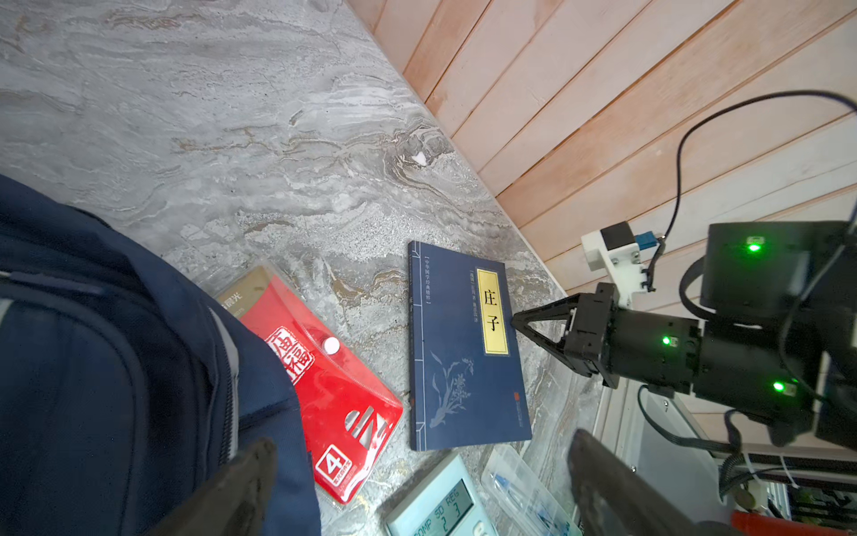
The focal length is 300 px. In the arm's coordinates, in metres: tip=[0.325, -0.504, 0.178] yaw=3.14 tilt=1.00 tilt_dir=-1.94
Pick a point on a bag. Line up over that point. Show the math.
Bag: pixel (126, 354)
Where the gripper would land: (310, 436)
Gap right in the image: about -0.102 m
Gap up in the image: about 0.037 m
Image right, in the arm's axes = (cos(yaw), sin(yaw)) = (cos(3.14), sin(3.14)) = (-1.000, 0.002)
Image up, in the arm's axes = (-sin(yaw), cos(yaw)) = (-0.002, -1.000)
Move = gap right * image right + gap up * image up = -0.102 * (-1.000, 0.002) + 0.037 * (-0.002, -1.000) = (0.102, -0.037) m
Goal = tip + move = (0.325, -0.504) + (0.102, -0.037) = (0.427, -0.541) m
Distance to move = sqrt(0.102^2 + (-0.037)^2) = 0.109 m
Lined up already (within 0.02 m)? 0.109 >= 0.02, so no
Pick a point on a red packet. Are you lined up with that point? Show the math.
Red packet: pixel (352, 410)
Where the gripper would land: (310, 436)
Gap right in the image: about 0.030 m
Gap up in the image: about 0.017 m
Image right, in the arm's axes = (cos(yaw), sin(yaw)) = (cos(3.14), sin(3.14)) = (-1.000, 0.002)
Image up, in the arm's axes = (-sin(yaw), cos(yaw)) = (-0.002, -1.000)
Move = gap right * image right + gap up * image up = 0.030 * (-1.000, 0.002) + 0.017 * (-0.002, -1.000) = (-0.030, -0.017) m
Goal = tip + move = (0.325, -0.504) + (-0.030, -0.017) = (0.295, -0.521) m
Distance to move = sqrt((-0.030)^2 + (-0.017)^2) = 0.034 m
Lined up (within 0.02 m)? 0.034 >= 0.02, so no
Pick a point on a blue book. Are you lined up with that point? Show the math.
Blue book: pixel (468, 399)
Where the gripper would land: (310, 436)
Gap right in the image: about 0.145 m
Gap up in the image: about 0.027 m
Image right, in the arm's axes = (cos(yaw), sin(yaw)) = (cos(3.14), sin(3.14)) = (-1.000, 0.002)
Image up, in the arm's axes = (-sin(yaw), cos(yaw)) = (-0.002, -1.000)
Move = gap right * image right + gap up * image up = 0.145 * (-1.000, 0.002) + 0.027 * (-0.002, -1.000) = (-0.145, -0.027) m
Goal = tip + move = (0.325, -0.504) + (-0.145, -0.027) = (0.180, -0.531) m
Distance to move = sqrt((-0.145)^2 + (-0.027)^2) = 0.147 m
Lined up (within 0.02 m)? 0.147 >= 0.02, so no
